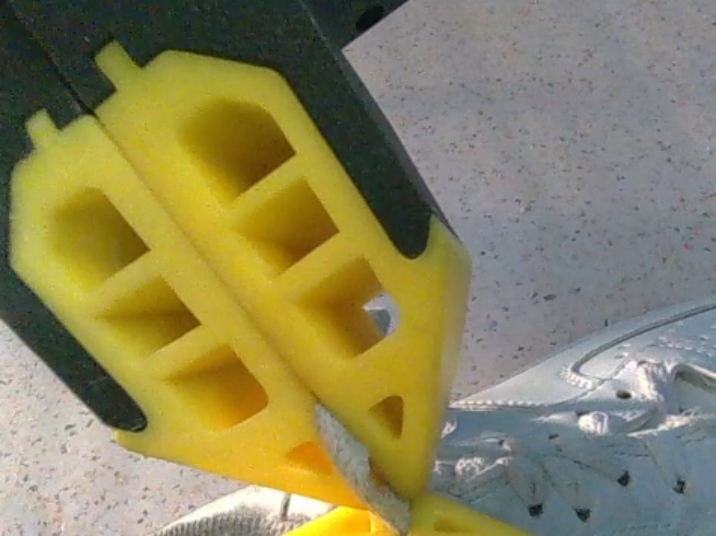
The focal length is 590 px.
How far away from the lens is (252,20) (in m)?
0.06

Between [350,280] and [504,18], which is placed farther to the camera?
[504,18]

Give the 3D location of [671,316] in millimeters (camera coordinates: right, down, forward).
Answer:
(103, 16, 186)

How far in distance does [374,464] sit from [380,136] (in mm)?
42

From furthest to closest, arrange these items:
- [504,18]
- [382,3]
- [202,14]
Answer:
[504,18], [382,3], [202,14]

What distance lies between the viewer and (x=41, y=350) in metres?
0.07

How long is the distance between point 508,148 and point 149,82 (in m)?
0.29

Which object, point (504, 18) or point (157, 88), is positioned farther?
point (504, 18)

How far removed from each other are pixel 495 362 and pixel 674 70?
0.22m

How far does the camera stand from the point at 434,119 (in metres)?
0.36

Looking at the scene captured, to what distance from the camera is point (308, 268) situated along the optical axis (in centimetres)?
7.0

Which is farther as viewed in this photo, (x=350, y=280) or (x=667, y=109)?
(x=667, y=109)

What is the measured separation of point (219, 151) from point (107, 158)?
12 millimetres

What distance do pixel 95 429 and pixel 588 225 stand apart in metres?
0.25

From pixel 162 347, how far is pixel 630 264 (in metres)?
0.23

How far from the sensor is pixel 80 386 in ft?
0.25

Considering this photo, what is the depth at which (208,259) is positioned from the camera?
7.1 cm

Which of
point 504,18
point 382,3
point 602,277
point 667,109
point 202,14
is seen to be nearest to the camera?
point 202,14

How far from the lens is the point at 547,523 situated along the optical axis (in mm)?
117

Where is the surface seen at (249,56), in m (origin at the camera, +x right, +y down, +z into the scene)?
(-0.011, -0.022, 0.065)

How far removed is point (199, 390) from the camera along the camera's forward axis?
0.08m

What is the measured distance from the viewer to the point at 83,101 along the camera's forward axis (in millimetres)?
69

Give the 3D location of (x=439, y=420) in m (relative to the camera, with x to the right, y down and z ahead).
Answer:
(0.011, 0.020, 0.077)
